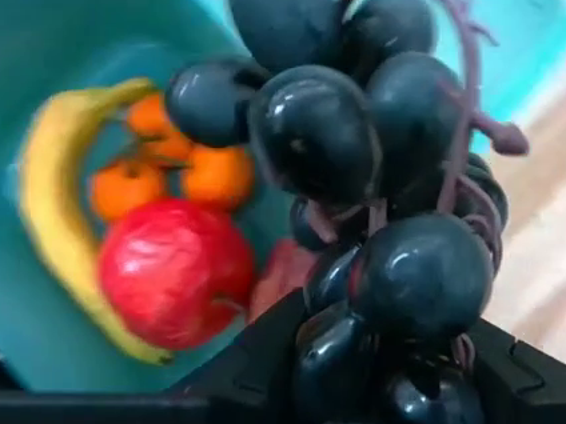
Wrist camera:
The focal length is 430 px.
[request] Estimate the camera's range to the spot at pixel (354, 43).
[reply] 87 mm
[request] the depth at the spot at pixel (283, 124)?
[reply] 67 mm
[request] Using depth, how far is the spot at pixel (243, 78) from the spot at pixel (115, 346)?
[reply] 231 mm
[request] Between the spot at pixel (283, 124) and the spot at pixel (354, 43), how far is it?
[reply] 32 mm
